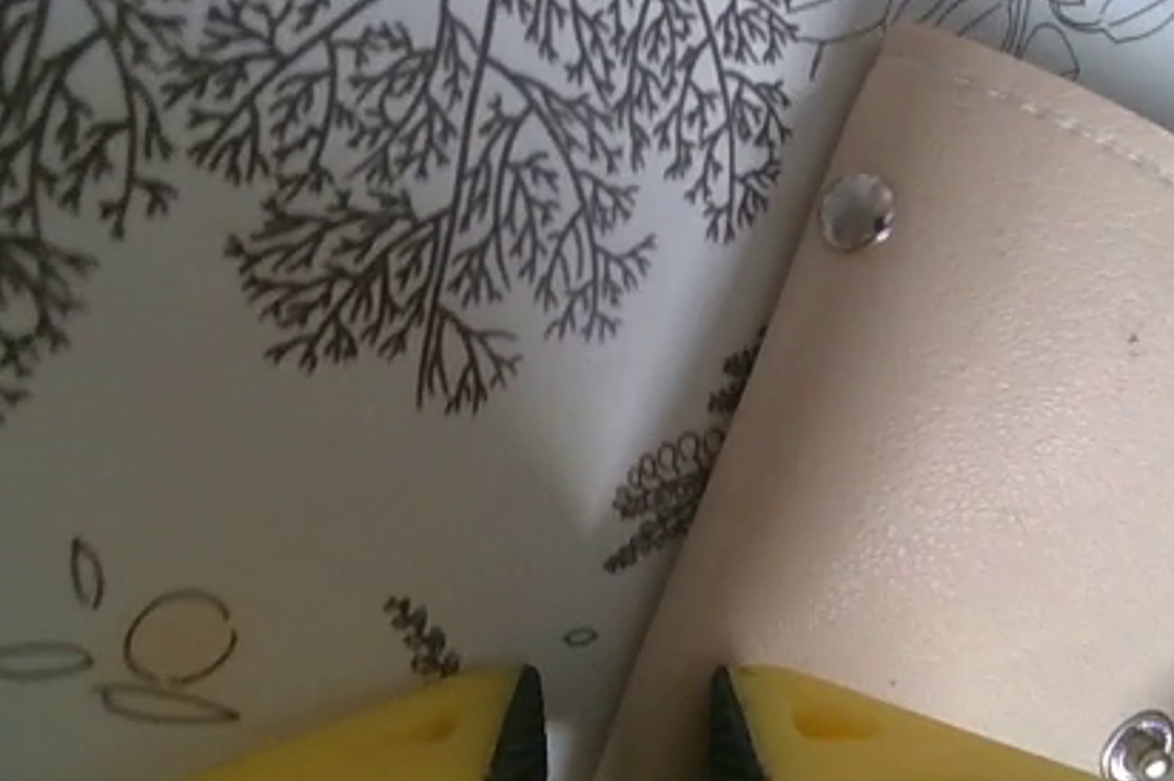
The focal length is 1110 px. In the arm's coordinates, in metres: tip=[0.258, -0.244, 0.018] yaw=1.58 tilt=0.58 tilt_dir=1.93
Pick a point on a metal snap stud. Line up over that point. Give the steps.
Metal snap stud: at (861, 203)
Going straight down, the gripper lands at: (619, 714)
Offset right in the picture ≈ 0.021 m
Offset up in the picture ≈ 0.043 m
Picture right, in the arm's axes = (cos(yaw), sin(yaw)) = (cos(1.58), sin(1.58)) = (-0.009, 1.000)
Picture up, in the arm's axes = (-sin(yaw), cos(yaw)) = (-1.000, -0.009)
Move = offset right × picture right + offset up × picture up = 0.021 × (-0.009, 1.000) + 0.043 × (-1.000, -0.009) = (-0.043, 0.021) m
Goal = tip + move = (0.258, -0.244) + (-0.043, 0.021) = (0.215, -0.223) m
Length of the move = √((-0.043)² + 0.021²) = 0.048 m
Already lined up (within 0.02 m)? 0.048 ≥ 0.02, so no
